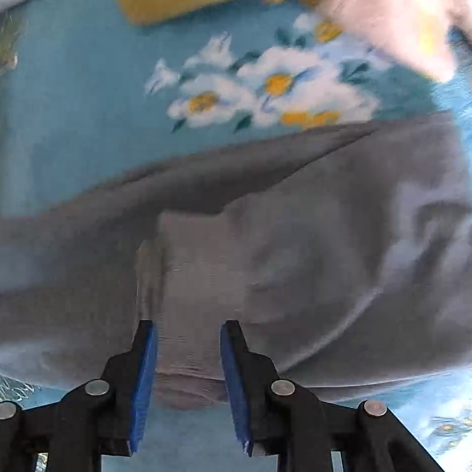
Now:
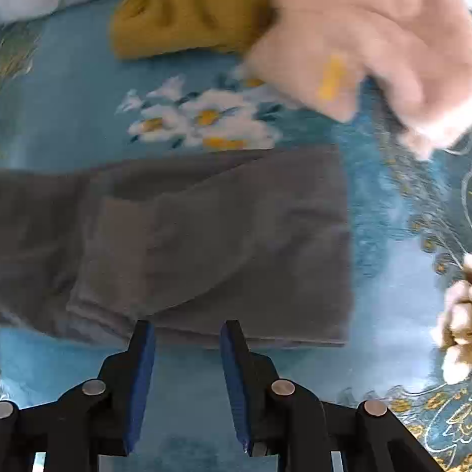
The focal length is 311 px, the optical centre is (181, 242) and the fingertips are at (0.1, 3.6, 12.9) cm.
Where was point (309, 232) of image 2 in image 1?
[446, 231]
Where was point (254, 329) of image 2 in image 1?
[399, 370]
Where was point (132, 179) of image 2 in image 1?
[193, 180]
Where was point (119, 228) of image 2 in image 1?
[201, 255]
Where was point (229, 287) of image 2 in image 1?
[364, 323]
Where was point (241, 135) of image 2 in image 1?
[329, 106]
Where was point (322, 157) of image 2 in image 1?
[443, 128]
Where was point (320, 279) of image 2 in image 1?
[465, 291]
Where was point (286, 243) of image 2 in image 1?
[423, 250]
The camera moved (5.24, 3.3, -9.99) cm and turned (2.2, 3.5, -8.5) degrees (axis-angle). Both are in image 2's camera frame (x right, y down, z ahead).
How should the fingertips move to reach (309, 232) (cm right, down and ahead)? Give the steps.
In image 1: (446, 231)
Lens distortion: too large to triangulate
Depth by eye ~ 26.3 cm
Right of the camera ~ 11.6 cm
Down from the camera ~ -0.9 cm
From the fingertips = (right, down, depth) - fingertips = (11.6, -0.9, 26.3) - (0.1, 3.6, 12.9) = (11.5, -4.5, 13.4) cm
If I closed now, would that point be between the fingertips? no
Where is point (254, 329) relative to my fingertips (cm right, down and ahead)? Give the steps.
In image 1: (399, 370)
Lens distortion: too large to triangulate
Depth by eye ~ 26.4 cm
Right of the camera ~ 6.5 cm
Down from the camera ~ 7.8 cm
From the fingertips = (right, down, depth) - fingertips = (6.5, 7.8, 26.4) - (0.1, 3.6, 12.9) = (6.4, 4.2, 13.5) cm
If I closed now, would that point be between the fingertips? no
